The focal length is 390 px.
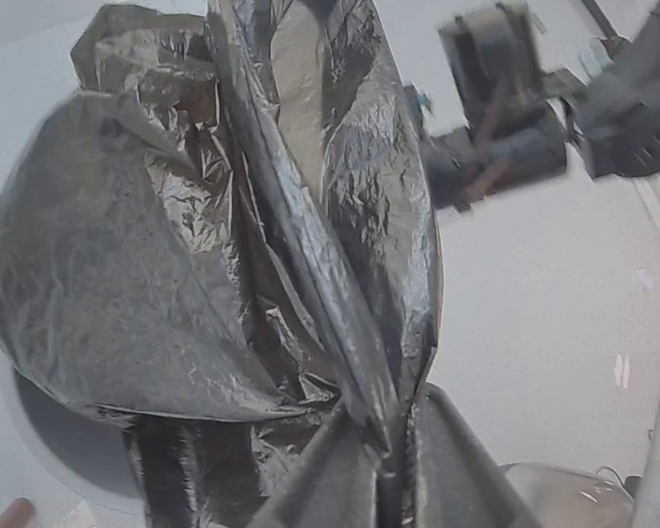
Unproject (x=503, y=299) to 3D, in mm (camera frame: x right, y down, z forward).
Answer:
(382, 88, 841)

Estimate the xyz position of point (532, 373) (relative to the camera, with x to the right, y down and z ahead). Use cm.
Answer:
(45.6, 26.7, 84.6)

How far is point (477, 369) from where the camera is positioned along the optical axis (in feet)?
2.46

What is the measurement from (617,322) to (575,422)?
46.9 cm

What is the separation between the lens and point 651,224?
5.292ft

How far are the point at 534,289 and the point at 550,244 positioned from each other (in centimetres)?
17.4

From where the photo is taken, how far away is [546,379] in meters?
0.87

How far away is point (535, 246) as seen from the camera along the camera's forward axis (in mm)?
951

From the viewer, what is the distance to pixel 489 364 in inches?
30.48

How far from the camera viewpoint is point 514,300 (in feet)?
2.82

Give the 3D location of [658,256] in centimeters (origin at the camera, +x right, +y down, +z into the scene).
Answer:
(159.5, 3.5, 157.1)

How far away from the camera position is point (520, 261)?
0.90 meters

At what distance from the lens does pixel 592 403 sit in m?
0.97

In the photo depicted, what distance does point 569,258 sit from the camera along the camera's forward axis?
1039 mm
